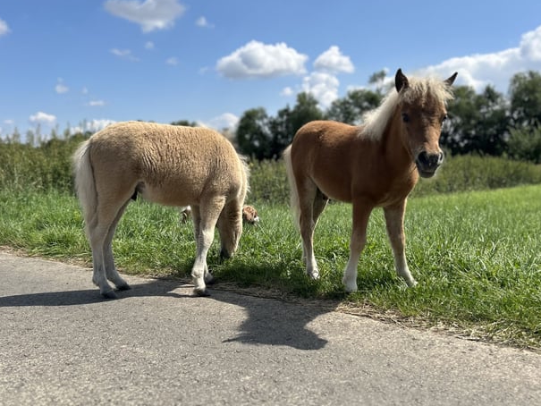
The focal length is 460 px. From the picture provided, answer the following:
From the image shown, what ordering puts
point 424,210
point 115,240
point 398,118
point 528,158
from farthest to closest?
1. point 528,158
2. point 424,210
3. point 115,240
4. point 398,118

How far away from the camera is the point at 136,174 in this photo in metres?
4.81

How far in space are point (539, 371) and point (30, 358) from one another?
3350 mm

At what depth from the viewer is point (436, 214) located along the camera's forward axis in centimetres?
962

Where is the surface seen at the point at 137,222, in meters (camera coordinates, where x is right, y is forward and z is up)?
(-2.19, 7.70, -0.32)

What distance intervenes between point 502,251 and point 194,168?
3.57 m

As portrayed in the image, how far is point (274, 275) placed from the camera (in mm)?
5162

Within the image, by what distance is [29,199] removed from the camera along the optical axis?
35.2ft

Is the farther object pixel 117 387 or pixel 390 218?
pixel 390 218

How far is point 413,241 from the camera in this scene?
6011mm

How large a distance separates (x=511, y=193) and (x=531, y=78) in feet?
183

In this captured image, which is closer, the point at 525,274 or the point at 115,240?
the point at 525,274

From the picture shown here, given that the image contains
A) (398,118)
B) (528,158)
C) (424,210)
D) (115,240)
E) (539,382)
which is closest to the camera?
(539,382)

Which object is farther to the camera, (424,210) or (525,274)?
(424,210)

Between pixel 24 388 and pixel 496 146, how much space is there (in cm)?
6168

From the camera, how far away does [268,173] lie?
15568 millimetres

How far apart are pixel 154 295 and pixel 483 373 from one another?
326cm

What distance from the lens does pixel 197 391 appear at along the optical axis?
2.69m

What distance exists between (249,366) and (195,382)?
38cm

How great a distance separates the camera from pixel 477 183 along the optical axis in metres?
24.0

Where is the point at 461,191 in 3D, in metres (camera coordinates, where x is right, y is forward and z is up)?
(9.27, 22.19, 0.54)

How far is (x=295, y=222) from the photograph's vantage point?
5816 mm

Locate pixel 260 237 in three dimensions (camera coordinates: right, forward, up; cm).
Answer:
(-14, 672, -50)
